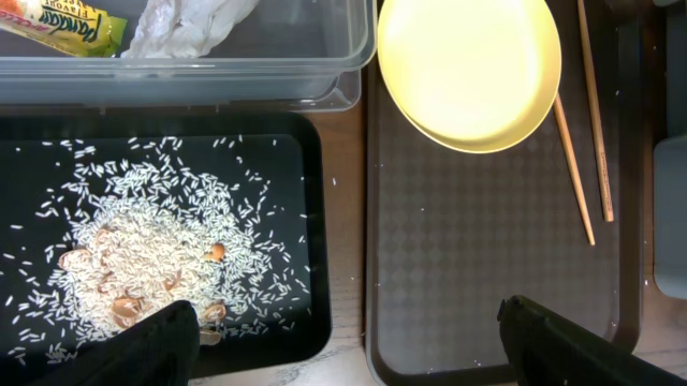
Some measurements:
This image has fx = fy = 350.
Q: Please report the left/right offset of the snack wrapper at (66,25) from the gripper.
a. right 0.198 m b. left 0.198 m
A: b
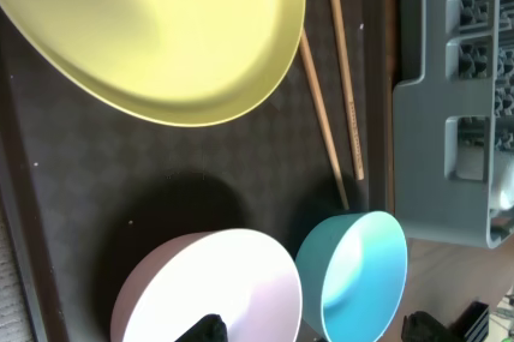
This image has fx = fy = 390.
Q: Please report the left/right offset of the white bowl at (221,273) from the gripper.
a. left 0.059 m b. right 0.059 m
A: a
